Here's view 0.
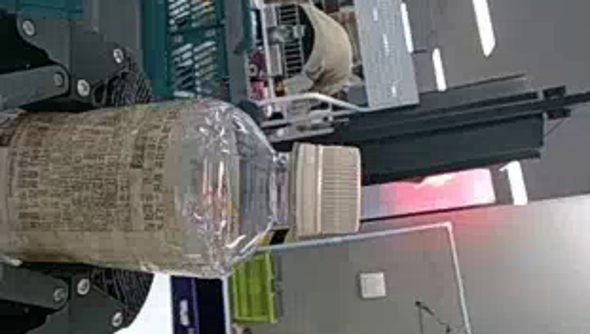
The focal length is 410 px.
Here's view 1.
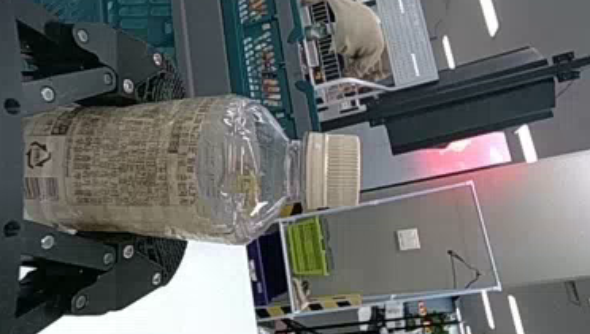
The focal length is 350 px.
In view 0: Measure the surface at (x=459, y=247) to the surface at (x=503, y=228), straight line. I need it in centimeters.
roughly 25 cm

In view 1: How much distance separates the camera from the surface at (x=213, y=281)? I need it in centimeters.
roughly 66 cm

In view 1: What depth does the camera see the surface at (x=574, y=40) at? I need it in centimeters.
roughly 256 cm

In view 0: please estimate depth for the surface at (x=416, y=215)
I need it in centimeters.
roughly 224 cm

